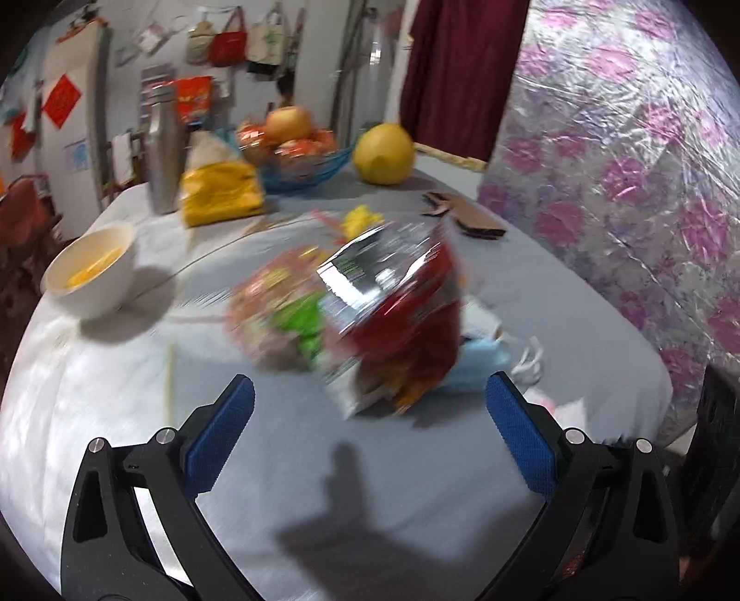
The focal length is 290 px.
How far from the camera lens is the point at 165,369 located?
17.0cm

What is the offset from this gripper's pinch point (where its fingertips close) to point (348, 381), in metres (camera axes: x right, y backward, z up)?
(-0.013, -0.028, -0.015)

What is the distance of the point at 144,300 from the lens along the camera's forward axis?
21.6cm

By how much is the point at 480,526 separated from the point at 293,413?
141mm

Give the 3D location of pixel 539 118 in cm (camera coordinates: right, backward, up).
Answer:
(40.7, -49.9, 42.9)

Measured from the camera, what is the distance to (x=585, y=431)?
17.3 centimetres

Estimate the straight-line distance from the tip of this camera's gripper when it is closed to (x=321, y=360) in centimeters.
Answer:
4.7

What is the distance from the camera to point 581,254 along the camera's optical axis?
500 mm

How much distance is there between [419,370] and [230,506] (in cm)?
14.0

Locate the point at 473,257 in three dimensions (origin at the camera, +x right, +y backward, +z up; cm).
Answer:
(13.9, -36.9, 5.2)

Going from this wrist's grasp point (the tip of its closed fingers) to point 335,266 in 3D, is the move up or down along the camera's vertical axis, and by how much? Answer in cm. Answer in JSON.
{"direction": "up", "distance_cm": 5.1}

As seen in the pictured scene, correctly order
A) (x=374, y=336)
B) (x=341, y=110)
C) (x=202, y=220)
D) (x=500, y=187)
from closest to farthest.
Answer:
(x=374, y=336)
(x=202, y=220)
(x=500, y=187)
(x=341, y=110)

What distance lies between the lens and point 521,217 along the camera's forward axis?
0.635 meters

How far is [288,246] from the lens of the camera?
0.324 m

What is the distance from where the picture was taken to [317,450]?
0.152 meters

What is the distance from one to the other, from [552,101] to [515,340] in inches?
24.04

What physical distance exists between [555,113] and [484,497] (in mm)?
733

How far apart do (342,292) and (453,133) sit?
928 mm

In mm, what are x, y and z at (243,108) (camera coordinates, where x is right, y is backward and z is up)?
(-1028, -1765, 1505)

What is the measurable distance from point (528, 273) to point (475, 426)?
27.1 cm

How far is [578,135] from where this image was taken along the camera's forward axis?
43.2 cm

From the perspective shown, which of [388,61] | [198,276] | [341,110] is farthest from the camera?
[341,110]

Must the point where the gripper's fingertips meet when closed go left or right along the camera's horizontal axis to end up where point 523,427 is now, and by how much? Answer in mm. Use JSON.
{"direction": "right", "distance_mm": 50}

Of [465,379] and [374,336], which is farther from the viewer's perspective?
[465,379]

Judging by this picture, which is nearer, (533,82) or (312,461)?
(312,461)

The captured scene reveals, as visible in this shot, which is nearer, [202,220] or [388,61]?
[202,220]

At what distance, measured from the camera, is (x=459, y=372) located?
18.6cm
